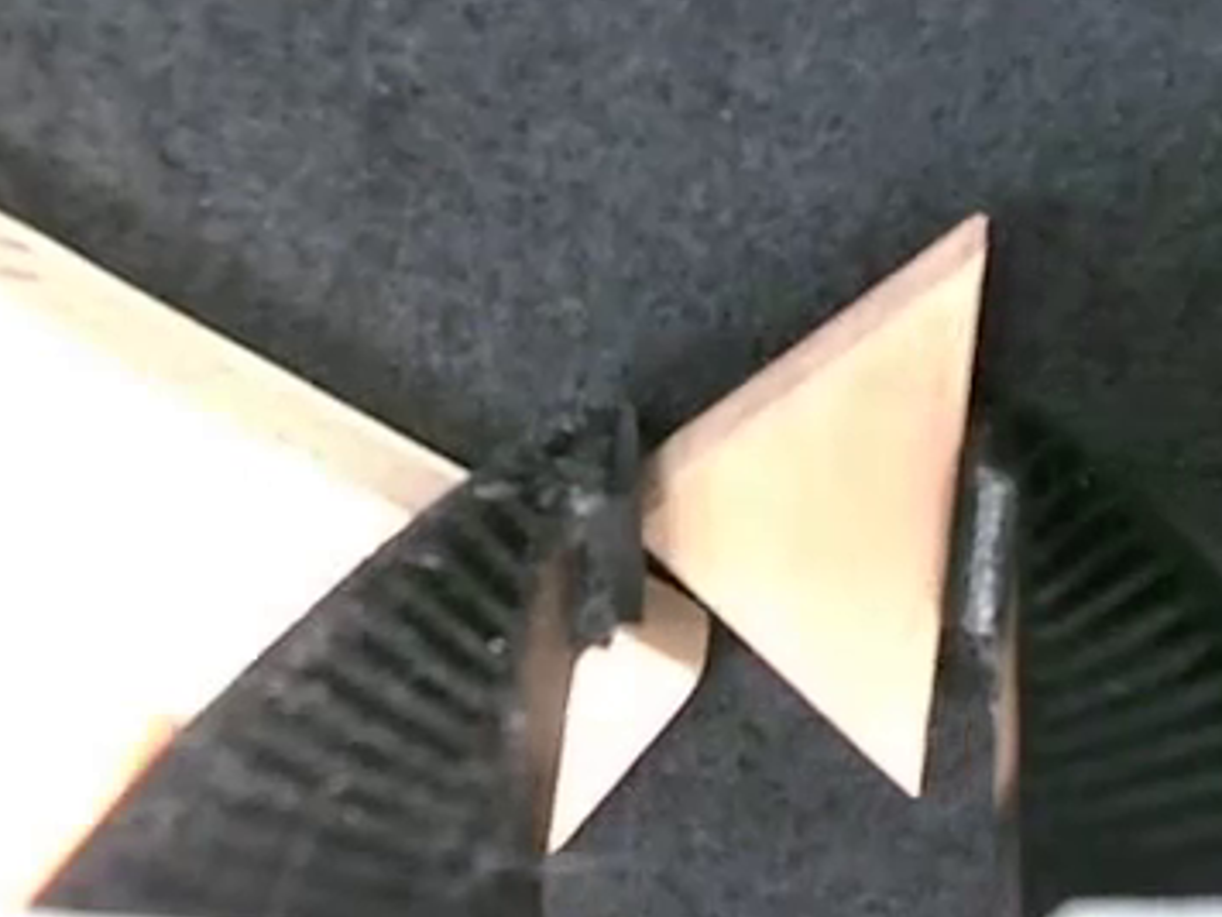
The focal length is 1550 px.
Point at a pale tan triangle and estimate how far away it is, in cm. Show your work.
Position in the image: (835, 496)
Edge pixels: (649, 468), (953, 505)
Apparent size = √((953 - 649)² + (505 - 468)²) = 306 px
Physical size ≈ 2.4 cm
Depth = focal length · physical size / apparent size = 1550 · 2.4 / 306 = 12.2 cm
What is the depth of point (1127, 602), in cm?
10.3
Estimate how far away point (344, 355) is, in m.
0.12
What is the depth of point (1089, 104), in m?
0.11
